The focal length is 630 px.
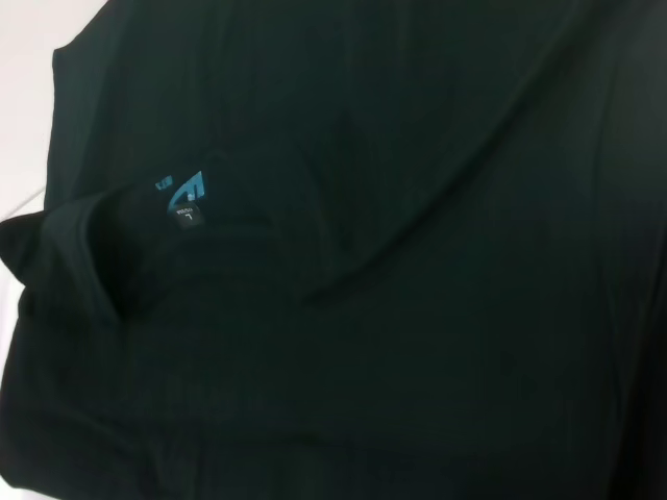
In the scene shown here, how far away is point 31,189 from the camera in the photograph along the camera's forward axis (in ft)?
1.83

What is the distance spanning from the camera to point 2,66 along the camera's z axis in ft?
2.28

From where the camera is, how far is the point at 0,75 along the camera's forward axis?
0.69m

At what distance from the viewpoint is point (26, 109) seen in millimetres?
611

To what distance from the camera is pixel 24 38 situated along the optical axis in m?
0.66

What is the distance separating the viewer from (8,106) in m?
0.65
